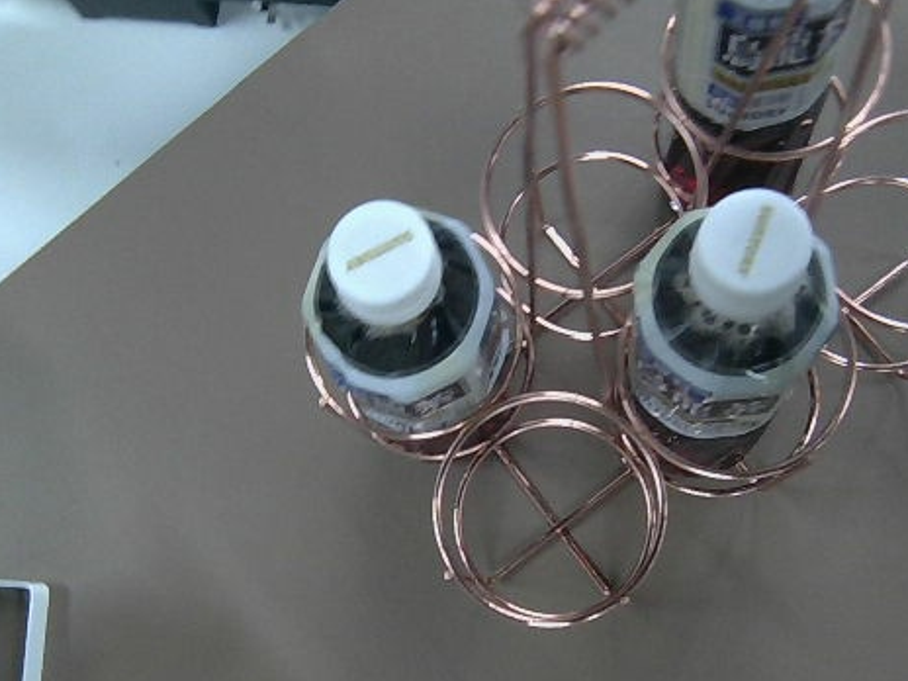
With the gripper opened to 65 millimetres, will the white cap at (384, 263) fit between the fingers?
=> yep
